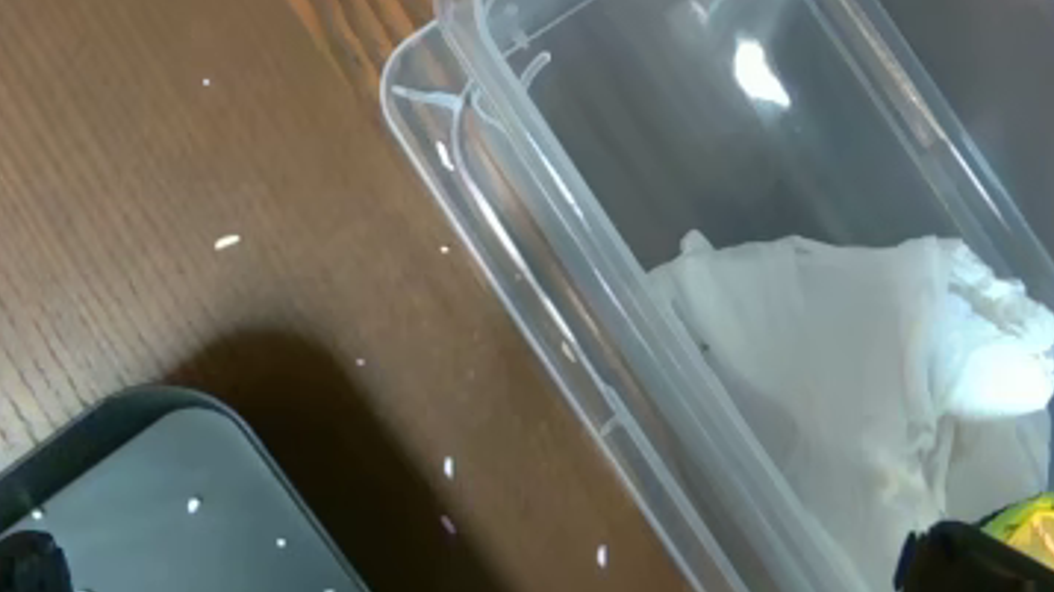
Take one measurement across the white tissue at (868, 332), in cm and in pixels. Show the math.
Actual size ≈ 8.6 cm
Endpoints: (797, 240), (1000, 504)
Apparent size = √((1000 − 797)² + (504 − 240)²) = 333 px
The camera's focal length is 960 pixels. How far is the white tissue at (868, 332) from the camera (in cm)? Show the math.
Depth = focal length × actual size / apparent size = 960 × 8.6 / 333 = 24.8 cm
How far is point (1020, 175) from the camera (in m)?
0.293
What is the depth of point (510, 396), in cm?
27.2
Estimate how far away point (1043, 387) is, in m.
0.253
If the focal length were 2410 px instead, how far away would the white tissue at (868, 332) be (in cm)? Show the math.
Depth = focal length × actual size / apparent size = 2410 × 8.6 / 333 = 62.2 cm
